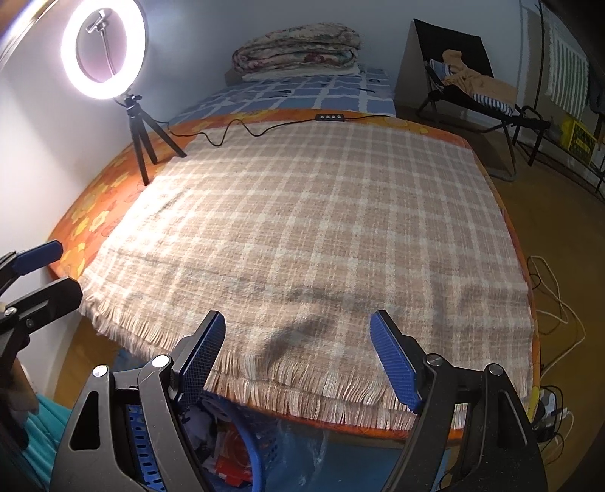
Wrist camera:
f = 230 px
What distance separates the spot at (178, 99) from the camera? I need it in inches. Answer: Depth: 35.0 in.
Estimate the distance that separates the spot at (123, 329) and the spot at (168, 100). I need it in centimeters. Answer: Somewhere around 112.2 cm.
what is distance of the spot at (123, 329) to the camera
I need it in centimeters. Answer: Approximately 21.9 cm.
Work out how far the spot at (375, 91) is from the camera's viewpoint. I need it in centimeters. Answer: Somewhere near 71.7 cm.
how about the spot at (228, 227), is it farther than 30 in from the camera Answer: no
